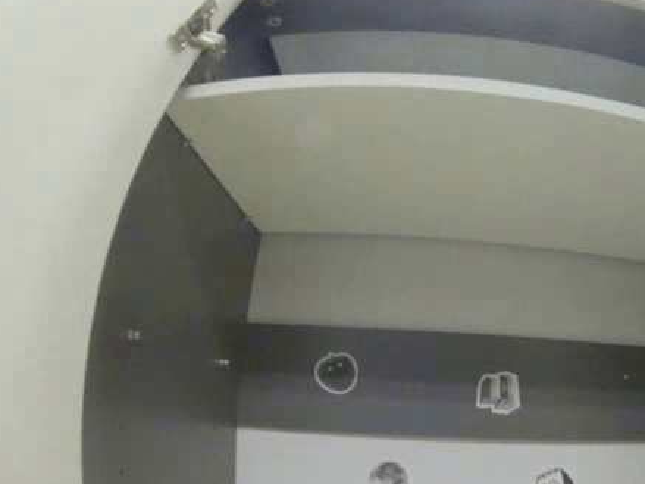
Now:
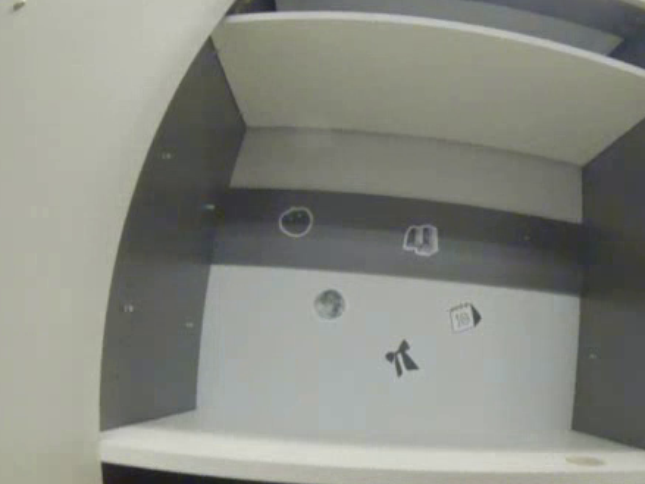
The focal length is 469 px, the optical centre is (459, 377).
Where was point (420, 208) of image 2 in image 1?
[491, 346]
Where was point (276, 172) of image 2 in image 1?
[304, 302]
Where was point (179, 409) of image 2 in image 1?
out of view
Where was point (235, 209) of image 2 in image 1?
[258, 357]
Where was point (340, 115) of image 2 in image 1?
[379, 225]
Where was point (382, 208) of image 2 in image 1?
[446, 349]
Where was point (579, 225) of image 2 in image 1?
out of view
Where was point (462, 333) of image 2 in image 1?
out of view
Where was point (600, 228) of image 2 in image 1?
out of view
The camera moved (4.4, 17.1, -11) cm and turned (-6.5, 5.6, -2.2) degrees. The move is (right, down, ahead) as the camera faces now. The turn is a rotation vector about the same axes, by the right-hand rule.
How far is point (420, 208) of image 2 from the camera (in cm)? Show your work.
Same point in image 1: (491, 346)
Lens distortion: too large to triangulate
Estimated depth ≈ 60.7 cm
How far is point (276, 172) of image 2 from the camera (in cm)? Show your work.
Same point in image 1: (304, 302)
Lens distortion: too large to triangulate
Estimated depth ≈ 55.6 cm
